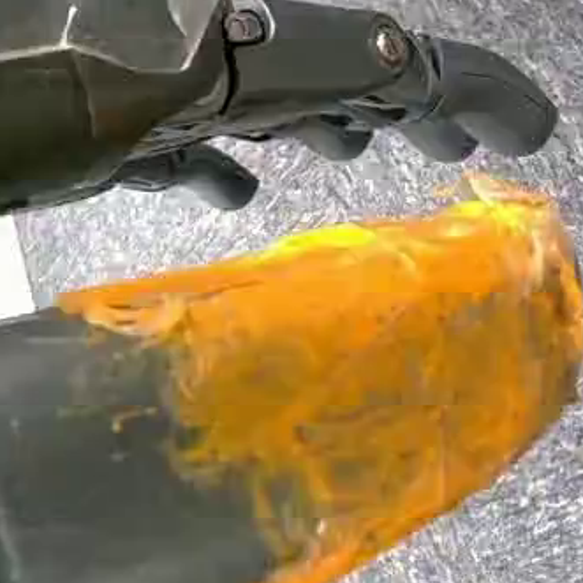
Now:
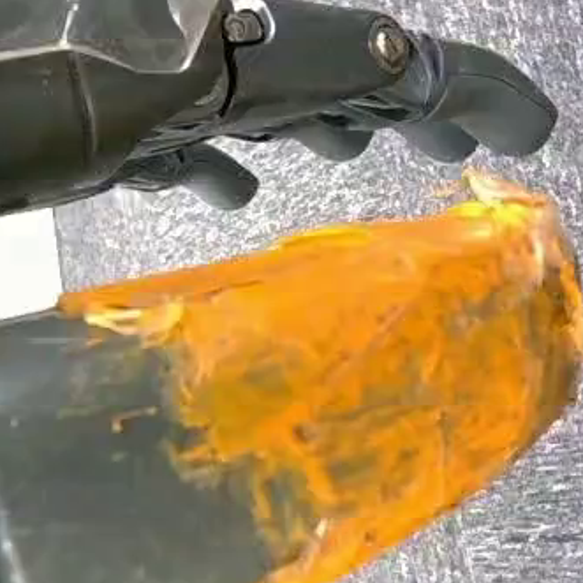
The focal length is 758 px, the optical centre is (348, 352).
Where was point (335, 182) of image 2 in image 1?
hidden
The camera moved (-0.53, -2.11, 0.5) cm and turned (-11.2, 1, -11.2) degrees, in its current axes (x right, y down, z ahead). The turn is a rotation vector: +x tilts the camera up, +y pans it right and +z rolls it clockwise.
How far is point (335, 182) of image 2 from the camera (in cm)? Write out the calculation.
Same point in image 1: hidden, so can't triangulate
Depth ≈ 65.6 cm
